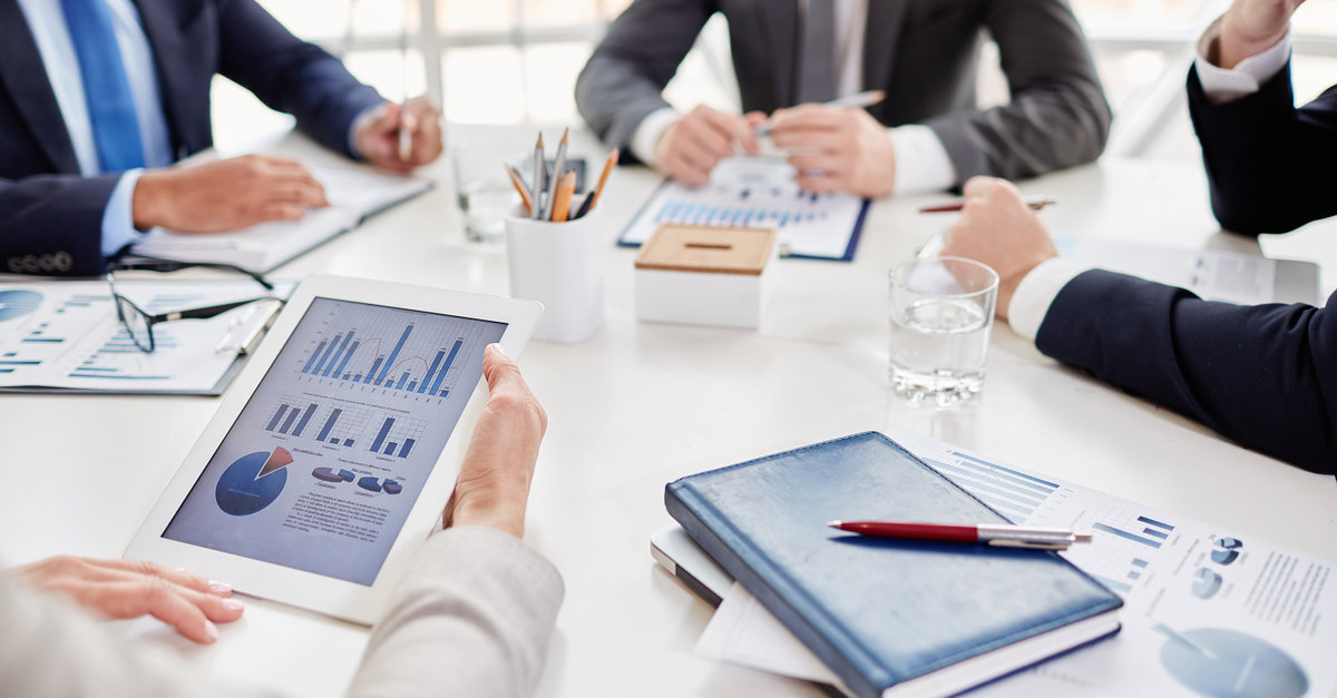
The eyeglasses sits 93.4cm from the camera.
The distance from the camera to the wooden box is 97.4cm.
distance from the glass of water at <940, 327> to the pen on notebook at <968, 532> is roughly 24.4cm
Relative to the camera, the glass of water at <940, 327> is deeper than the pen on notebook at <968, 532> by 21.4cm.
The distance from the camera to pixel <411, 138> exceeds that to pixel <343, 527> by 59.4cm.
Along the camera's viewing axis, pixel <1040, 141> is 128.2cm out.
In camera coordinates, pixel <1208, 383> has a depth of 84.1cm.
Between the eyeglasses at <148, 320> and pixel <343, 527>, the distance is 31.7cm.
